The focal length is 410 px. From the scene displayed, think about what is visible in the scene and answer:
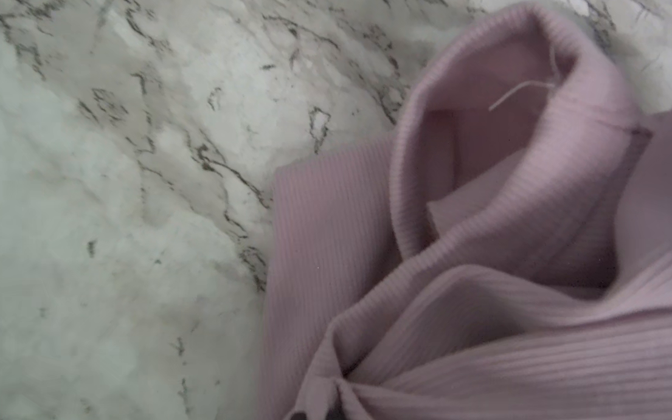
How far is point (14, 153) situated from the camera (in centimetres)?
12.5

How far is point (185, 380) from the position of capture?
4.87 inches

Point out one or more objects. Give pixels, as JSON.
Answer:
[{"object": "cloth", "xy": [596, 367]}]

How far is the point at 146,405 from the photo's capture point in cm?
12.0

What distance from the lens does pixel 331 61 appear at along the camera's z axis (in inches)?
6.10

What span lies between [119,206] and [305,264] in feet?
0.209

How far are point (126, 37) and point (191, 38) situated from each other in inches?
0.88

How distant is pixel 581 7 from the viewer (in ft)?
0.612

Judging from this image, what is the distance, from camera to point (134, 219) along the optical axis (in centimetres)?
12.9

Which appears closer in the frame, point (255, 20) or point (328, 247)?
point (328, 247)

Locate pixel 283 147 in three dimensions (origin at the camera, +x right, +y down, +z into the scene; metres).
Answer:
(-0.019, -0.021, 0.145)

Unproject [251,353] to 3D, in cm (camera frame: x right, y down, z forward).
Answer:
(-2.7, 4.3, 12.9)

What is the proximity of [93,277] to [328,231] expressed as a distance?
0.075 m

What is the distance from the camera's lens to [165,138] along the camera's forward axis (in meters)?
0.136

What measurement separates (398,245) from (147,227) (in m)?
0.080

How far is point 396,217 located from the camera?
0.385ft

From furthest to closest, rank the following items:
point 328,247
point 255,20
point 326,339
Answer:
point 255,20
point 328,247
point 326,339

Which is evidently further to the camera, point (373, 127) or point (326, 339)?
point (373, 127)
